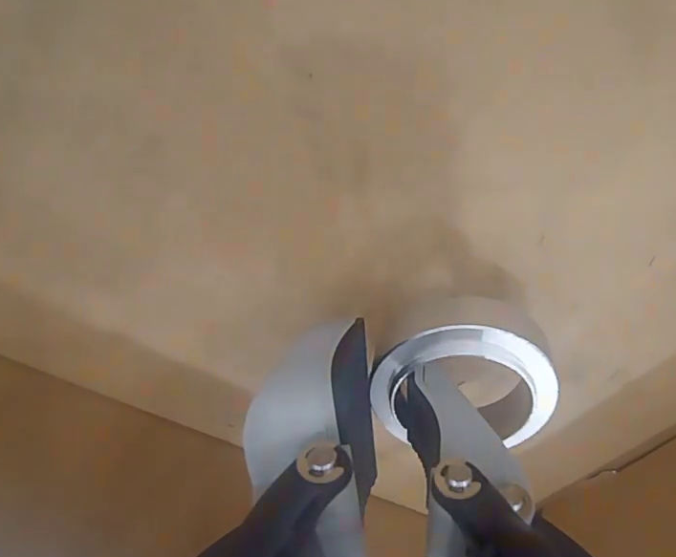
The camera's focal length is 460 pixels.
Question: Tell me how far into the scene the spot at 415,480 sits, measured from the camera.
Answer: 17.4 cm

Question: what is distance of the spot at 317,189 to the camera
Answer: 11.2 cm

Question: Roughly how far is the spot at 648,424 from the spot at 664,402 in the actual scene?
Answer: 1.3 cm

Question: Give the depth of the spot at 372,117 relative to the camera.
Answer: 10.4 cm

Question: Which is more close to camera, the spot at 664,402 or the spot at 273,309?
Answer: The spot at 273,309

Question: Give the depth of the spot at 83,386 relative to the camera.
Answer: 14.0 cm

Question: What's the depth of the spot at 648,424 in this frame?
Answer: 16.4 cm

